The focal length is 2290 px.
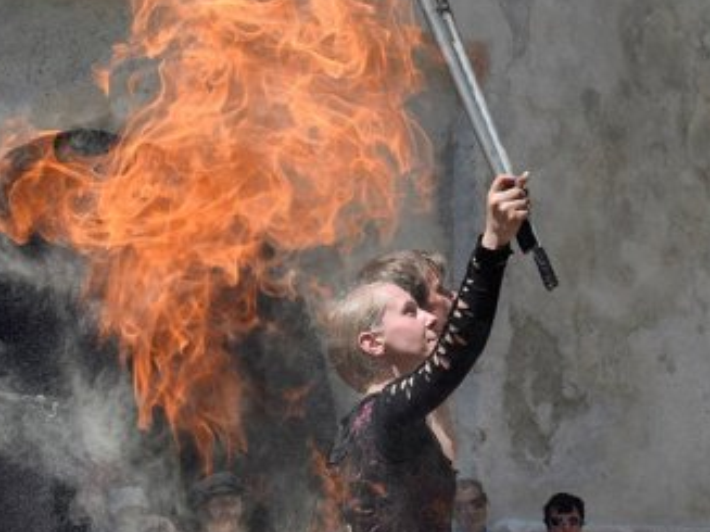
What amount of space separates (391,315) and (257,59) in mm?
2204

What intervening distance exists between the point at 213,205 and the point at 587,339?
4.81m

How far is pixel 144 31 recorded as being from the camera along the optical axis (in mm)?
9261

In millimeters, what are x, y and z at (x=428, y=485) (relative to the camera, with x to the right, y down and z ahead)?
(186, 554, 5777)

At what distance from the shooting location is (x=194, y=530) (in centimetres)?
950

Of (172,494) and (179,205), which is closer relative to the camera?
(179,205)

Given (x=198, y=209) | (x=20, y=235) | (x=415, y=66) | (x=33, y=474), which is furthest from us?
(x=415, y=66)

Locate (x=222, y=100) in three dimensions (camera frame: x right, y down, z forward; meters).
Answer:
(-0.46, -0.58, 8.13)

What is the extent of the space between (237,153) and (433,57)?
311 cm

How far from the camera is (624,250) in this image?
12271 mm

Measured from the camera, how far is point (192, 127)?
8.09 meters

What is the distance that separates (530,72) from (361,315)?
19.2 ft

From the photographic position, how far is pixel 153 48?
30.2 ft

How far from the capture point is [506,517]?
11.0 m

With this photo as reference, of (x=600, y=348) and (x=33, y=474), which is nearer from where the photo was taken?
(x=33, y=474)

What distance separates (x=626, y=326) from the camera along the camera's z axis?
1223 cm

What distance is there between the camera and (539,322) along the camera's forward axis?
456 inches

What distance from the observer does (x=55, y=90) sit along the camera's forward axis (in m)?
9.03

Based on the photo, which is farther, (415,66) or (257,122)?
(415,66)

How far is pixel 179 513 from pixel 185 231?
129 inches

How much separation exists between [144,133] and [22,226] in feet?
3.32

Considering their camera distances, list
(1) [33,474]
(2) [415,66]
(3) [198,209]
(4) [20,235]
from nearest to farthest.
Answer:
(1) [33,474], (3) [198,209], (4) [20,235], (2) [415,66]

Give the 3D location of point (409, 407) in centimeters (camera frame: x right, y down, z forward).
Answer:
(13, 34, 556)
